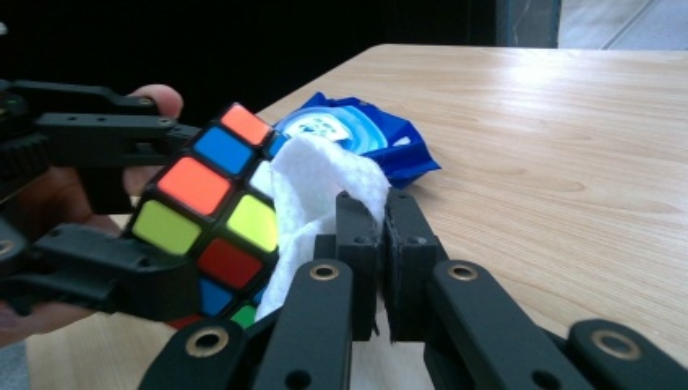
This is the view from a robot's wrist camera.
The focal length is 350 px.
**Question:** If you measured from the camera, would the point at x=623, y=314 or the white wipe at x=313, y=195 be closer? Reply in plain English.
**Answer:** the white wipe at x=313, y=195

**Question:** What is the direct line distance between the point at x=62, y=366 and the point at x=240, y=220? Reply in plain English.
**Answer:** It's about 25.4cm.

**Question:** What's the distance between the white wipe at x=313, y=195 and the point at x=537, y=164? Reply in plain English.
**Answer:** 24.9cm or so.

**Question:** I want to know how far the point at x=623, y=314 is from the point at x=36, y=278. Reply in plain English.
**Answer:** Close to 24.1cm.

